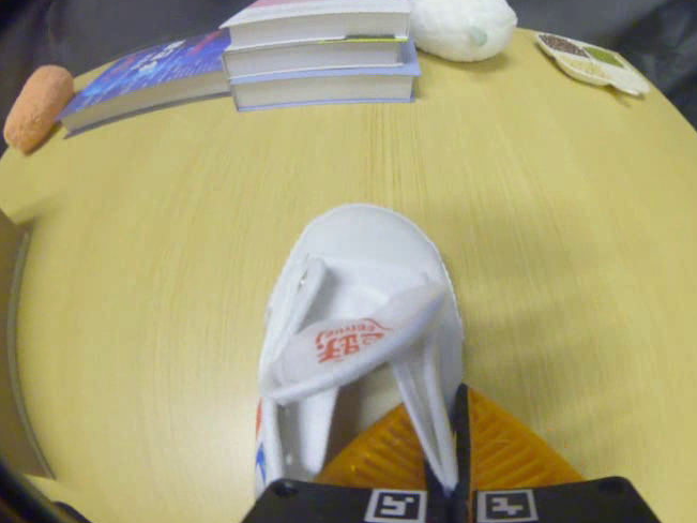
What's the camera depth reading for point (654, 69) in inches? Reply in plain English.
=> That's 16.4 in.
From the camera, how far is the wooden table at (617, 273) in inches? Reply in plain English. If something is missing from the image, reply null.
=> Depth: 7.6 in.
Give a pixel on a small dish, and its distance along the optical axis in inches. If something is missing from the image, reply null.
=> (591, 63), 12.7 in
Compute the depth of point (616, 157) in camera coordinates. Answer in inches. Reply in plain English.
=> About 10.0 in.
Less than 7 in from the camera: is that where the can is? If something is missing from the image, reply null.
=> null
